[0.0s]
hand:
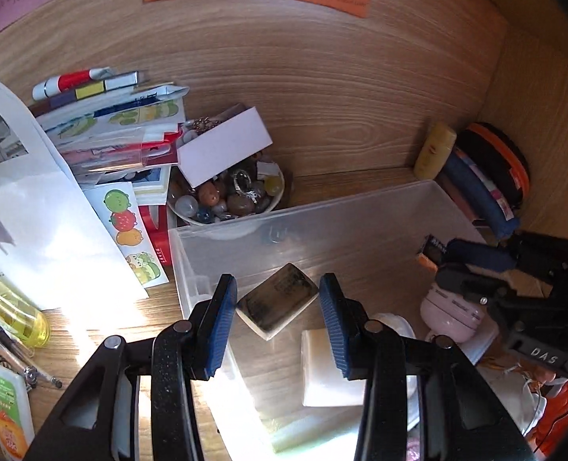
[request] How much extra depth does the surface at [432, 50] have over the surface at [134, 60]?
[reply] 69 millimetres
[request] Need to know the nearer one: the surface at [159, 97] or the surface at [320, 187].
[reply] the surface at [159, 97]
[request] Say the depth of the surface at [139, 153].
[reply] 109 millimetres
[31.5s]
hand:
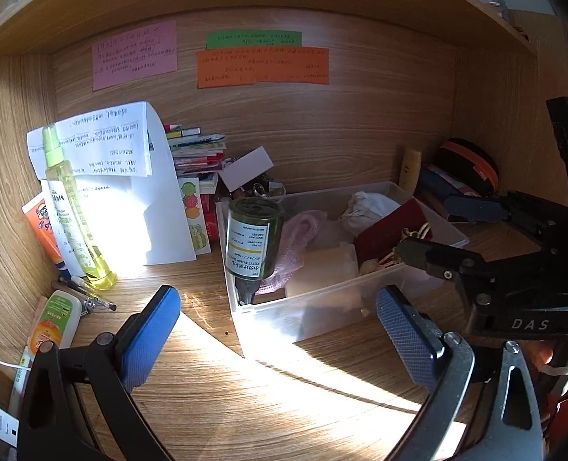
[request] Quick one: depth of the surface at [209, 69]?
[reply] 292 millimetres
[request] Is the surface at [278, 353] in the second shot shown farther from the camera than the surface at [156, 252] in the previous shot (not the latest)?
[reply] yes
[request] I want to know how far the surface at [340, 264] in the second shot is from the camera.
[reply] 211 millimetres
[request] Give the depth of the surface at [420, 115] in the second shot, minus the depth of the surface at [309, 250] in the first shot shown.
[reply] 178 millimetres
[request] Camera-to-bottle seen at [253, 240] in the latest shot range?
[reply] 162 millimetres
